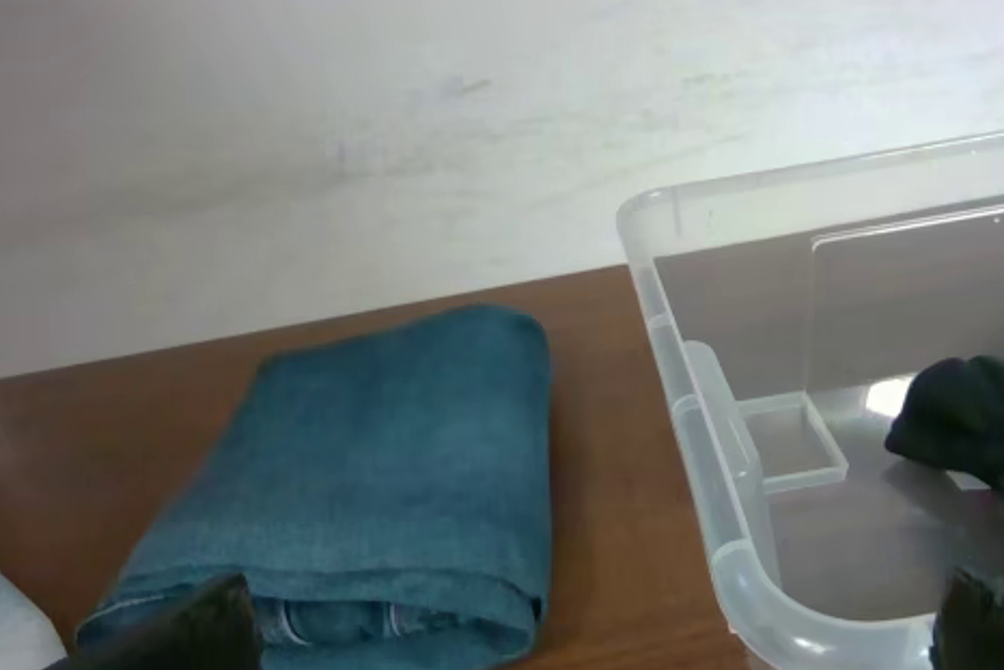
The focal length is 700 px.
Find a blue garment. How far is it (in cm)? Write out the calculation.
Pixel: (365, 498)
Opposite edges: (117, 583), (548, 471)
Span in pixels = √((548 - 117)² + (583 - 471)²) = 445 px
Real span ≈ 19.1 cm
Distance = focal length × real span / span in pixels = 700 × 19.1 / 445 = 30.0 cm
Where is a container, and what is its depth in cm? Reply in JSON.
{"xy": [832, 272], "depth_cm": 37.3}
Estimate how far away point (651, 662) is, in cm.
27.8
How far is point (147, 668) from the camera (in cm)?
7.2
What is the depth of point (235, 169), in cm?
56.8
